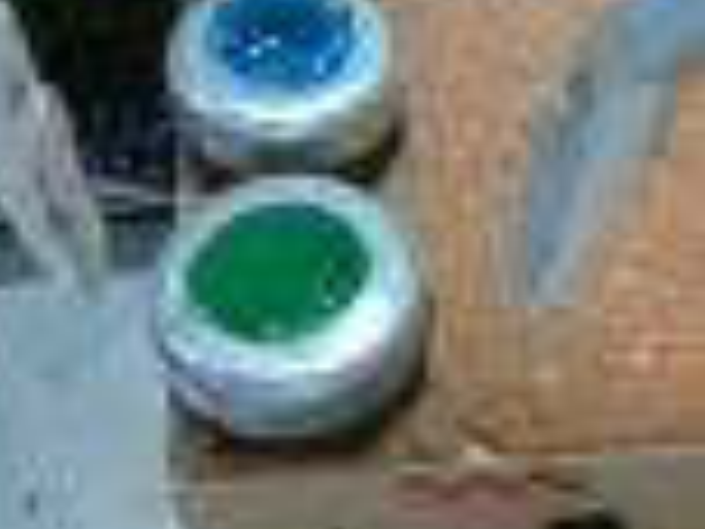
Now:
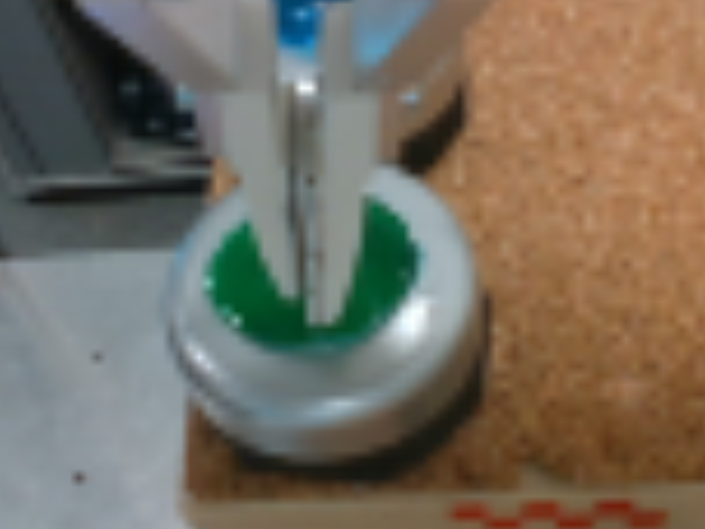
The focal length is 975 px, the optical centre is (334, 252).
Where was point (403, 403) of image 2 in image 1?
[360, 384]
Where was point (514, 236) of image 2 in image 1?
[450, 242]
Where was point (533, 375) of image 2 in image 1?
[469, 363]
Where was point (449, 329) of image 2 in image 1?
[398, 319]
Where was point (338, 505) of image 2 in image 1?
[303, 480]
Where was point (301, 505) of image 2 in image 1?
[271, 482]
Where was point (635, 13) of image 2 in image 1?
[549, 48]
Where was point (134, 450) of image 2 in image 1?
[86, 473]
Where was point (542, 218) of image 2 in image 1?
[474, 227]
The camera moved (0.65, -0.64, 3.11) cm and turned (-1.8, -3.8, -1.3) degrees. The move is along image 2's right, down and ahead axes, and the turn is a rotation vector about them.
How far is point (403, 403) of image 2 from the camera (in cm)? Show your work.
Match in image 1: (360, 384)
Lens distortion: small
With the camera's turn undone = (360, 384) rotated by (1.8, 3.8, 1.3) degrees = (422, 355)
Shift in y = 355 − 403 = -48 px
Pixels from centre = 355 − 252 = 103 px
Depth = (focal length × move down − pixels from centre × move ahead) ÷ shift = (975 × (-0.64) − 103 × 3.11) ÷ (-48) = (-624 − 320.33) ÷ (-48) = -944.33 ÷ (-48) = 19.7 cm
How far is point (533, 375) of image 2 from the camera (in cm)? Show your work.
Match in image 1: (469, 363)
Lens distortion: small
With the camera's turn undone = (469, 363) rotated by (1.8, 3.8, 1.3) degrees = (533, 337)
Shift in y = 337 − 375 = -38 px
Pixels from centre = 337 − 252 = 85 px
Depth = (focal length × move down − pixels from centre × move ahead) ÷ shift = (975 × (-0.64) − 85 × 3.11) ÷ (-38) = (-624 − 264.35) ÷ (-38) = -888.35 ÷ (-38) = 23.4 cm
